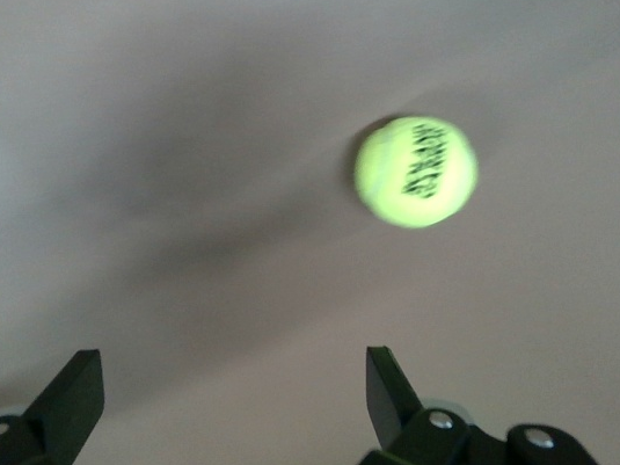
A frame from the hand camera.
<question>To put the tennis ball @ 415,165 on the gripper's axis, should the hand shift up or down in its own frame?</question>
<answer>Up.</answer>
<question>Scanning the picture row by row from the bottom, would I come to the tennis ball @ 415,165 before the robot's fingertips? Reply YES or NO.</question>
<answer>NO.</answer>
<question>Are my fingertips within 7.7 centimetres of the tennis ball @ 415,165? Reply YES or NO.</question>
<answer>NO.</answer>
